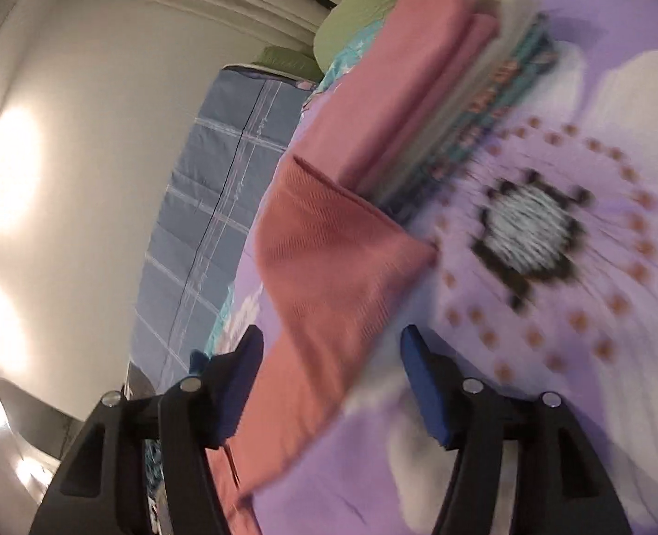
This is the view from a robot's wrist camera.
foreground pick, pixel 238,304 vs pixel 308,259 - Pixel 308,259.
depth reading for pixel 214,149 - 982 mm.
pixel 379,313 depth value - 124 mm.
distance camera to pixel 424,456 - 87 mm.
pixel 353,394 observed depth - 134 mm.
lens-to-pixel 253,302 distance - 486 mm.
